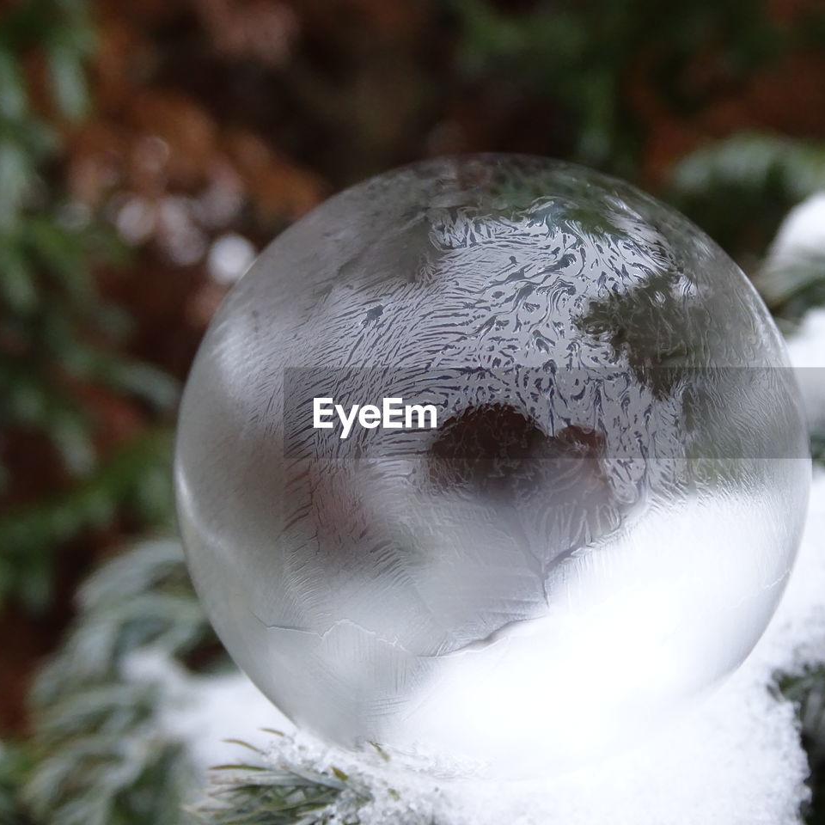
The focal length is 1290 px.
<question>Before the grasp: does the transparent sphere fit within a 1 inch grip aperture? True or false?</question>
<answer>false</answer>
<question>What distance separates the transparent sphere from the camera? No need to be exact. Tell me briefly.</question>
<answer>Its depth is about 6 inches.</answer>
